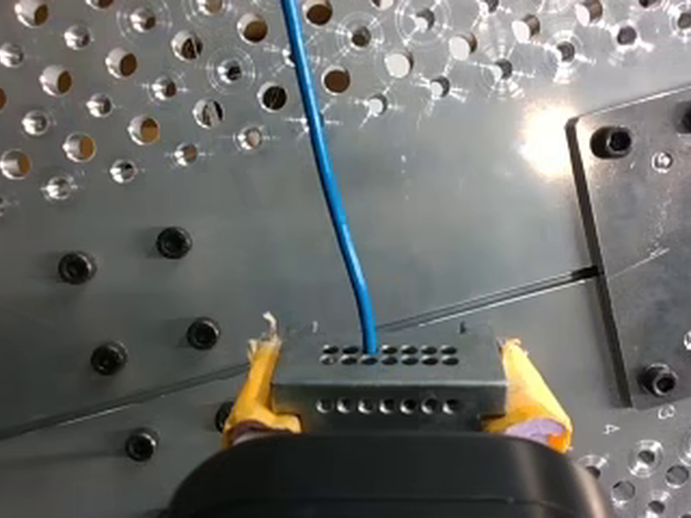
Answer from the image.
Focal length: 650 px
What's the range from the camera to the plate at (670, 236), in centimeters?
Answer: Its depth is about 20.6 centimeters.
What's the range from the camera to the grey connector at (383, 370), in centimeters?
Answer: Its depth is about 11.4 centimeters.
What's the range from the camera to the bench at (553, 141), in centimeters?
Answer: Its depth is about 20.5 centimeters.
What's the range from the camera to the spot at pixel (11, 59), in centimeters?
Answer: Its depth is about 19.9 centimeters.
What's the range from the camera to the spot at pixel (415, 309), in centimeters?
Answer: Its depth is about 21.2 centimeters.
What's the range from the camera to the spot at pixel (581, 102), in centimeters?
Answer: Its depth is about 20.3 centimeters.
